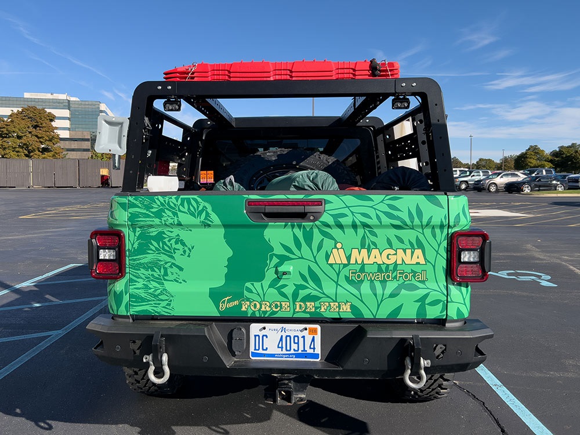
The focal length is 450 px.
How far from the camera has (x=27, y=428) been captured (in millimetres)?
2910

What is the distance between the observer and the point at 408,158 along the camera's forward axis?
4.11 m

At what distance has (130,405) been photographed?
10.5 ft

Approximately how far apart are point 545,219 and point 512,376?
15.7 m

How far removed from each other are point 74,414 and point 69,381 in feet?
1.96

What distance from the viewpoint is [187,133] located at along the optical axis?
4492mm

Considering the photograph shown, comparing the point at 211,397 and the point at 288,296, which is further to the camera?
the point at 211,397

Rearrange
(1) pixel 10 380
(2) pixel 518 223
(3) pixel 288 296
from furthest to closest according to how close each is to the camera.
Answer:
(2) pixel 518 223 > (1) pixel 10 380 > (3) pixel 288 296

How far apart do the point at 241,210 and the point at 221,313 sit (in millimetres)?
596

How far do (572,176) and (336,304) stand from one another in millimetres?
46434

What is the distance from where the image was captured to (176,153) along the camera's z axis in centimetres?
416

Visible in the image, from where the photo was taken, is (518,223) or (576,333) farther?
(518,223)

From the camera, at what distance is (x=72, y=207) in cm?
2133

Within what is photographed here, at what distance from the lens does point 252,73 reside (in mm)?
2814

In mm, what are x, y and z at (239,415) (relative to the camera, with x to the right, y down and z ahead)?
(-346, 1365, 3072)

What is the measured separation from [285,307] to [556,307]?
4.83 meters

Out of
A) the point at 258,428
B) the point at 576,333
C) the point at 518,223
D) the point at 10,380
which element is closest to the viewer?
the point at 258,428

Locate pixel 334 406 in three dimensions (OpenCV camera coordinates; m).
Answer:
(0.32, 1.35, 3.20)

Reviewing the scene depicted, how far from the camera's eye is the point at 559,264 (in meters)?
8.60

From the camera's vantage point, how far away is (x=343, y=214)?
2.40 metres

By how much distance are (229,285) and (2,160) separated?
46.2 m

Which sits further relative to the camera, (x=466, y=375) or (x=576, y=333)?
(x=576, y=333)

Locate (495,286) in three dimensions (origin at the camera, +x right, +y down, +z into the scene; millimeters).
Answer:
(3156, 1055, 6844)
